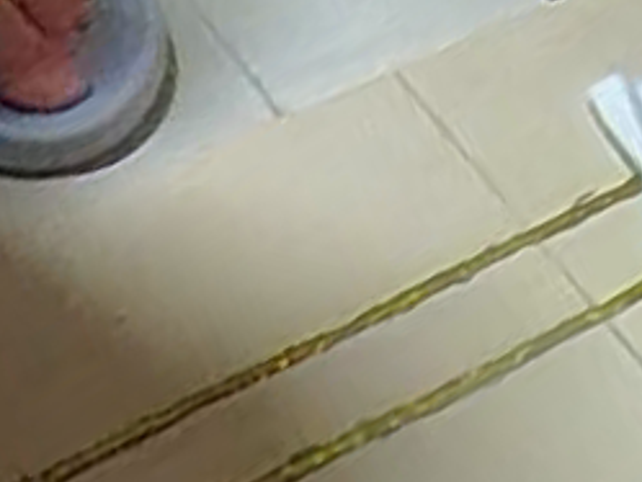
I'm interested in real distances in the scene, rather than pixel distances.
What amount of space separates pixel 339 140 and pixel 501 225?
7.7 cm

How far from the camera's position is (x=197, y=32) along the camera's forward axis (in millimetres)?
558

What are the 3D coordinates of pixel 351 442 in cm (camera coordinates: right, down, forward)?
(0.9, 5.5, 44.5)

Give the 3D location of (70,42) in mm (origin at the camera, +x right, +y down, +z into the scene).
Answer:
(-80, -63, 518)

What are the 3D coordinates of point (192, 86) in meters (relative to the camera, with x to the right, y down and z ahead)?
(-0.043, -0.052, 0.542)

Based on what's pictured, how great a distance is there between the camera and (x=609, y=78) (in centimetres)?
52.2

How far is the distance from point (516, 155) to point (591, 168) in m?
0.024

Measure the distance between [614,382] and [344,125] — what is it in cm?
13.3

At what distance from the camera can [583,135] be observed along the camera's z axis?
51.9cm

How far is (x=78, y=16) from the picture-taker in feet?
1.723

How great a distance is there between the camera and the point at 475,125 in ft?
1.711

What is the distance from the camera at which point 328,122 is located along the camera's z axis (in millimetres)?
542

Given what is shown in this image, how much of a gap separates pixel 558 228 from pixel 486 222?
0.077 ft

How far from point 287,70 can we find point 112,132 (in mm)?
66

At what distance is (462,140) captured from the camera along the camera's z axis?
20.03 inches

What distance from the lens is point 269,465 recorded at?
0.449 m

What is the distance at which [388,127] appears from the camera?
1.714 feet
